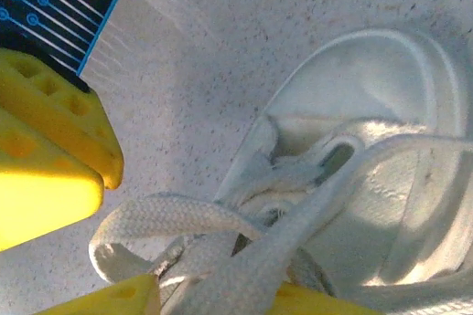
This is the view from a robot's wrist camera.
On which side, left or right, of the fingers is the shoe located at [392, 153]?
Looks like right.
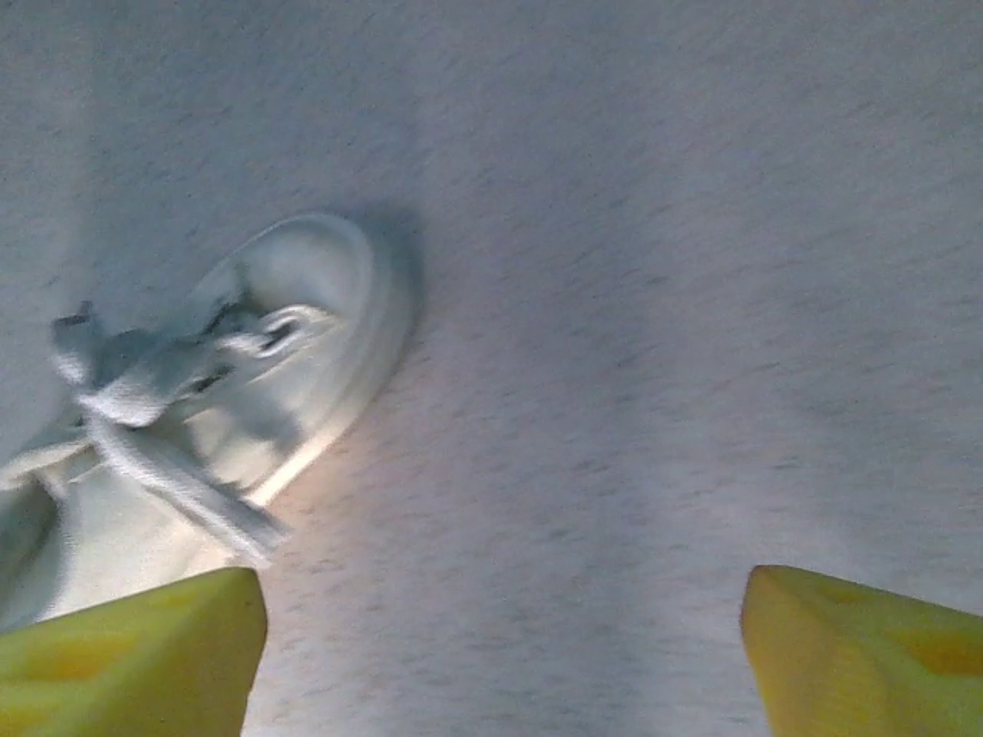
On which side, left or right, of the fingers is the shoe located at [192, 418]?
Looks like left.
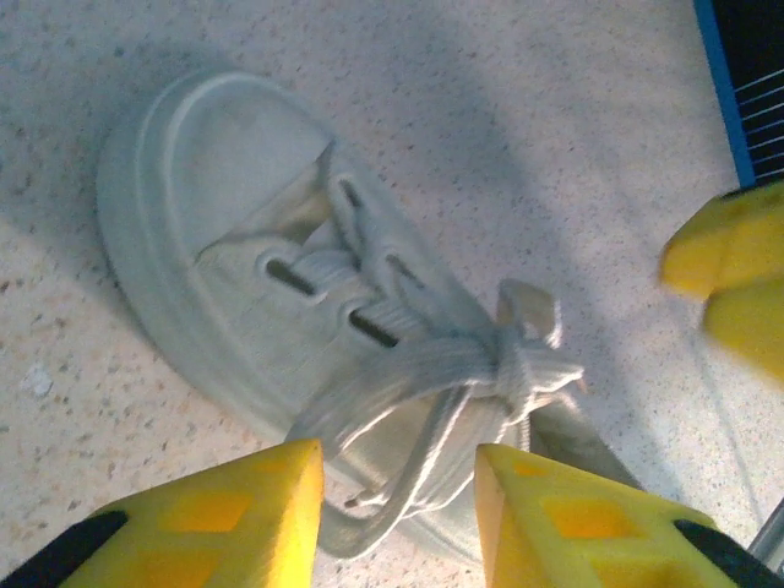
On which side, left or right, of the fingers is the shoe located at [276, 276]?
Looks like left.
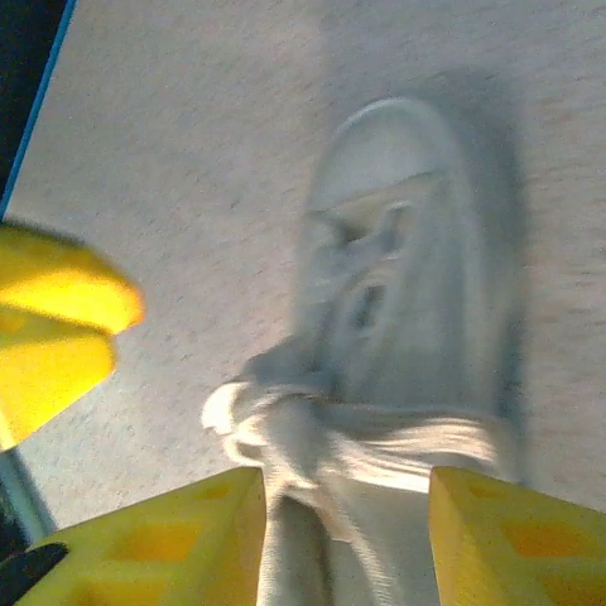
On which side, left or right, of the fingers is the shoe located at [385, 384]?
Looks like right.
